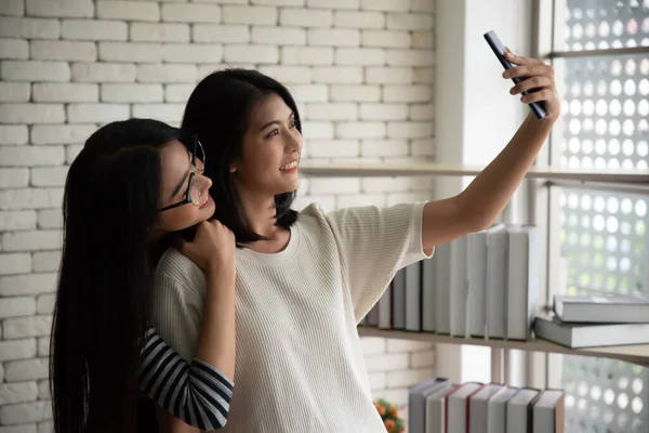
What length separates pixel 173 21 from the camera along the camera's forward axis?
309 centimetres

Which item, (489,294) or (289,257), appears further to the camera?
(489,294)

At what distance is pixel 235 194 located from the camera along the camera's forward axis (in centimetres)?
161

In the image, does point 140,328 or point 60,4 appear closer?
point 140,328

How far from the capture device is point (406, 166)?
7.81 feet

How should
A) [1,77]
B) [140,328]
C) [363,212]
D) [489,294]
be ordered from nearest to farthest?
[140,328]
[363,212]
[489,294]
[1,77]

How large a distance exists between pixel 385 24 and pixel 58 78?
1168mm

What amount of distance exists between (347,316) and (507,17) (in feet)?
6.32

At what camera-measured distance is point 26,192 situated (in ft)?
9.66

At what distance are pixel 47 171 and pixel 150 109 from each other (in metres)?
0.38

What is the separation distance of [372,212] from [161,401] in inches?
20.8

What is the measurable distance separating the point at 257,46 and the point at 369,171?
106 cm

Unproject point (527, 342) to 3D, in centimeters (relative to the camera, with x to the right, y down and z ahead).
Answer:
(49, 31, 232)

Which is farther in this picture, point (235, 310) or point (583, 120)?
point (583, 120)

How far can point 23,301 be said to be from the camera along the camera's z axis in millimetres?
2977

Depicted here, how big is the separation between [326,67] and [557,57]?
0.80 meters

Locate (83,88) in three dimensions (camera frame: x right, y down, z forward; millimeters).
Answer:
(-751, -400, 2992)

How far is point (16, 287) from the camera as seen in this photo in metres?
2.96

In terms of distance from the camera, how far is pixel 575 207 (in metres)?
3.30

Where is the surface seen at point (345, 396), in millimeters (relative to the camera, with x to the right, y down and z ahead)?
(35, 295, 1569)

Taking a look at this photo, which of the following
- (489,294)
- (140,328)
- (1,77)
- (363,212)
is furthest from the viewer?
(1,77)

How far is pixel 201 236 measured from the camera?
4.96ft

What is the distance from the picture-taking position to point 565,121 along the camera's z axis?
3316 millimetres
